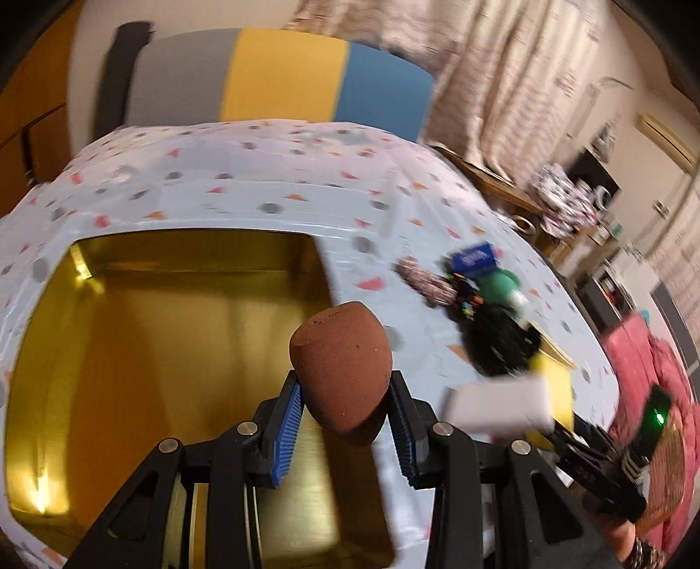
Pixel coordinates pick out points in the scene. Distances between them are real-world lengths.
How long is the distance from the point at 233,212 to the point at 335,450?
310 millimetres

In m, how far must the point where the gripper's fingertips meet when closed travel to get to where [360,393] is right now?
0.028

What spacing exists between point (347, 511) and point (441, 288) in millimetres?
271

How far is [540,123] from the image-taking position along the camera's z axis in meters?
0.906

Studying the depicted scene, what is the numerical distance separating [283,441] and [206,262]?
22.1cm

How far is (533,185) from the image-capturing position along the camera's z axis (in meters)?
1.289

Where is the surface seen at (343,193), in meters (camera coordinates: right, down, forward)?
(-0.001, -0.200, 0.450)

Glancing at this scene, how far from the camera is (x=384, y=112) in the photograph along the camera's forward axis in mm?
782

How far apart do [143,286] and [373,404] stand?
0.811 ft

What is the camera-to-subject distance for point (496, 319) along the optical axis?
0.952ft

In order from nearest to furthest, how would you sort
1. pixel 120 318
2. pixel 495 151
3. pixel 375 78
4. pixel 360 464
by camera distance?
pixel 360 464 → pixel 120 318 → pixel 375 78 → pixel 495 151

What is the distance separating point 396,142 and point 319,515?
77.4cm

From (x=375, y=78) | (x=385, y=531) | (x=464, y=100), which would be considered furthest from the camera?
(x=464, y=100)

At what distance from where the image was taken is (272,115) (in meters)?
0.700

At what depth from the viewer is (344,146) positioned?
61.4cm

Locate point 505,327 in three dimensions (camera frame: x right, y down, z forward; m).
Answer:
(0.200, 0.027, 0.289)

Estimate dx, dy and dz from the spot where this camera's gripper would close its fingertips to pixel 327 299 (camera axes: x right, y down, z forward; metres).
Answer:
(-0.012, -0.039, 0.079)

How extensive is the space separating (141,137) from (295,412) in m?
0.744

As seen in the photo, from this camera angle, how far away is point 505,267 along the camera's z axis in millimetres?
450

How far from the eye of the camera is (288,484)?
6.08 inches

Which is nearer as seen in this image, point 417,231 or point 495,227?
point 417,231

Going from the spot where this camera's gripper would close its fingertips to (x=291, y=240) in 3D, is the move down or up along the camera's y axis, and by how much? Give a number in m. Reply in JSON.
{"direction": "up", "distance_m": 0.096}

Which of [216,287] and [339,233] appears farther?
[339,233]

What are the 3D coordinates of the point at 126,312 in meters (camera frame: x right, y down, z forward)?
(-0.206, 0.006, 0.193)

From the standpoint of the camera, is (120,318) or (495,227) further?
(495,227)

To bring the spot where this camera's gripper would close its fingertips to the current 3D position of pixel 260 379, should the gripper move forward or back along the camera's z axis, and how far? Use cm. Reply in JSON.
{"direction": "forward", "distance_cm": 7.0}

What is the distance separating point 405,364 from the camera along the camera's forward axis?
9.82 inches
